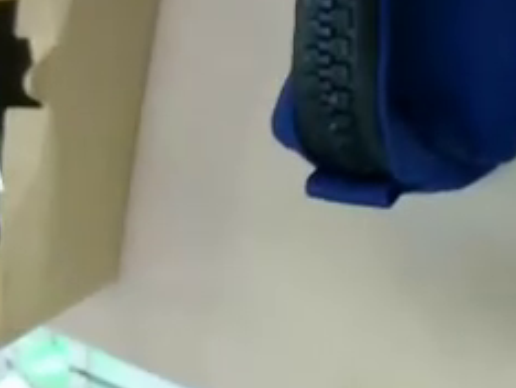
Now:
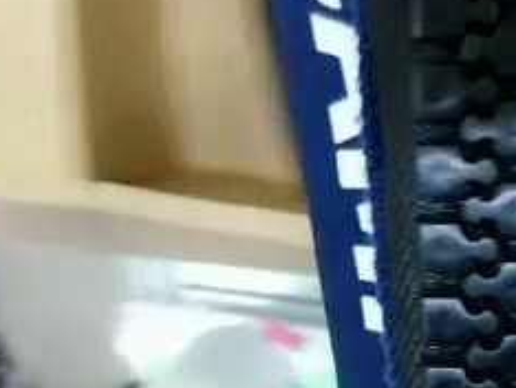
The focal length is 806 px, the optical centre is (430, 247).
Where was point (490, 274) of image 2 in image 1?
moved
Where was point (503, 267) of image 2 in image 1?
moved
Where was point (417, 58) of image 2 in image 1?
moved
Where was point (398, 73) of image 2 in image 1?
moved
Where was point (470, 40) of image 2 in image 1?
moved
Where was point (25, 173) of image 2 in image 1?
out of view
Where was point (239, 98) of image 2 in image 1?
out of view
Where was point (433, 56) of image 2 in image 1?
moved
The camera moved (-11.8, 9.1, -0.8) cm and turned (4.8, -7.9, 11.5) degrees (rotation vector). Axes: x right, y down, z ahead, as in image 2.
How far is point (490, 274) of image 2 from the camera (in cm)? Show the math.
Same point in image 1: it moved, so can't triangulate
Depth by eye ≈ 8.0 cm
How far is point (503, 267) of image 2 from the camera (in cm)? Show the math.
Same point in image 1: it moved, so can't triangulate
Depth by eye ≈ 8.0 cm
